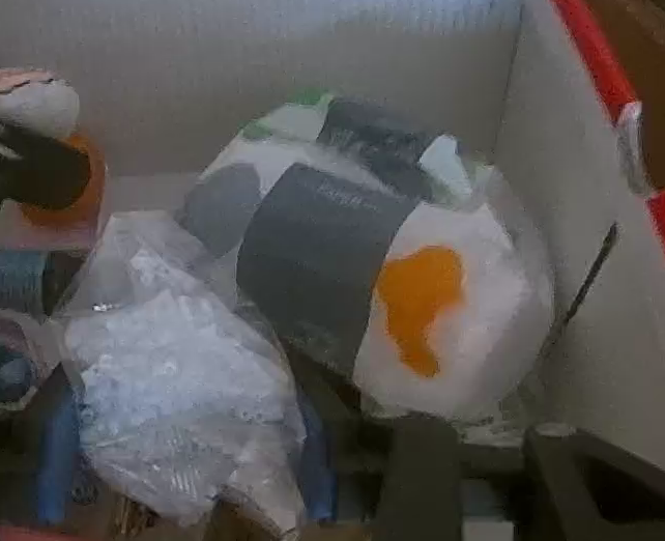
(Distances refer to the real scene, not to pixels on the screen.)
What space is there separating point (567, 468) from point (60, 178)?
14.6cm

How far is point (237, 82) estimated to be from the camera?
0.917 feet

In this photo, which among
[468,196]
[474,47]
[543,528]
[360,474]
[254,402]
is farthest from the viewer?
[474,47]

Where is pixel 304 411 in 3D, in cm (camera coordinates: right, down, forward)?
(-0.4, 2.3, 12.4)

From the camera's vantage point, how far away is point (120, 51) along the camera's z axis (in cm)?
26.1

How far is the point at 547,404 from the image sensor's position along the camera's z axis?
0.845 feet

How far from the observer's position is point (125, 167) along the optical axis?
30.6cm

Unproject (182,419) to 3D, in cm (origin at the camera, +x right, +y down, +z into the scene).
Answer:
(-2.4, 2.5, 12.6)

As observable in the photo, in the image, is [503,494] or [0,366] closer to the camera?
[503,494]

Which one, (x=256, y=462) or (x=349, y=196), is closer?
(x=256, y=462)

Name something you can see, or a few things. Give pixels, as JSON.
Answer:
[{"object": "crinkled clear plastic bag", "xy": [174, 372]}]

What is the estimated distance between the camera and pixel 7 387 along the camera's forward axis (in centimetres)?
20.7

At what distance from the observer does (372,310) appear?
20.6 cm

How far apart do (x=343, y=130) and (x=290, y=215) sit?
32 millimetres

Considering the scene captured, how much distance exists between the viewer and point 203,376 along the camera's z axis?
0.423ft

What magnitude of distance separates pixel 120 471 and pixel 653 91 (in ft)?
0.962

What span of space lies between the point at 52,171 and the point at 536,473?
0.141 meters

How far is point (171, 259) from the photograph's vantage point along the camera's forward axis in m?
0.140
